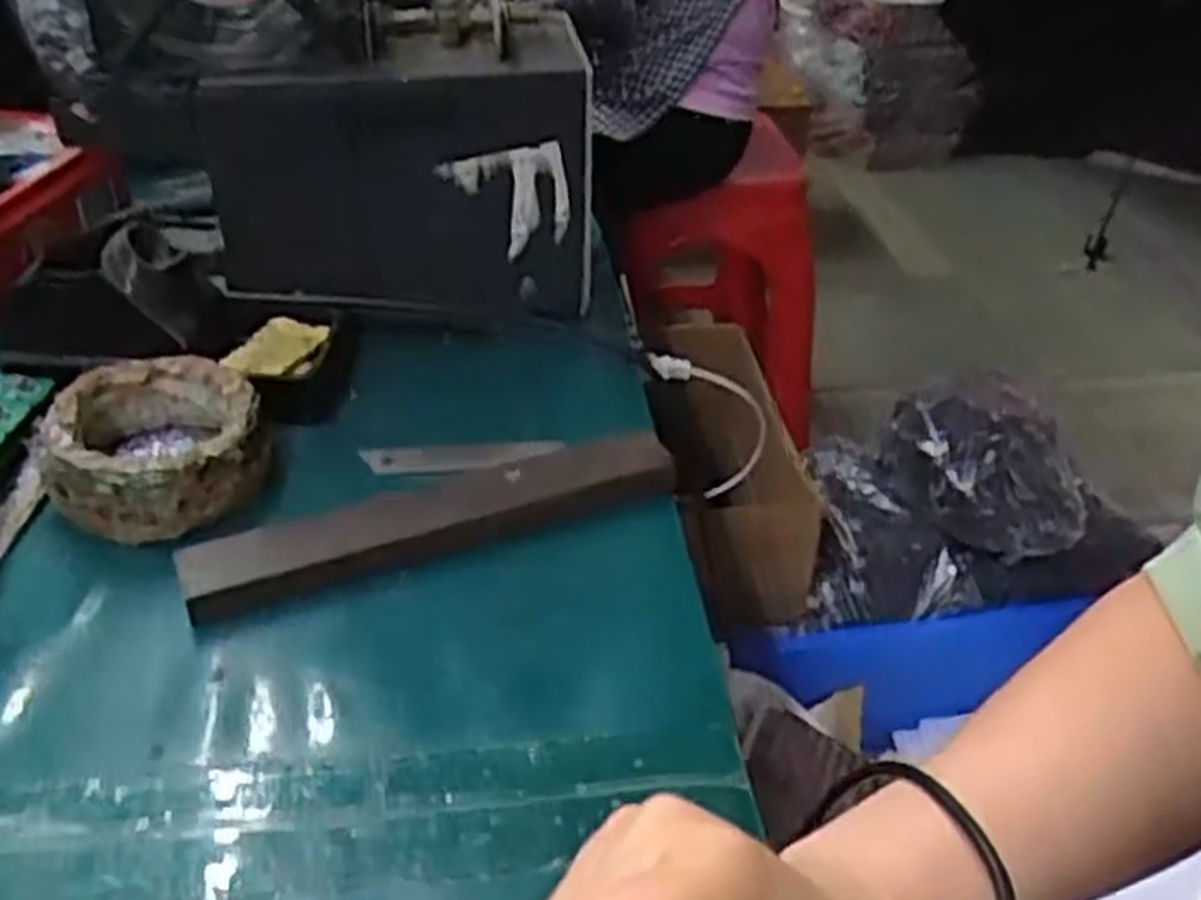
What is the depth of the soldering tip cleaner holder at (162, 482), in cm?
48.6
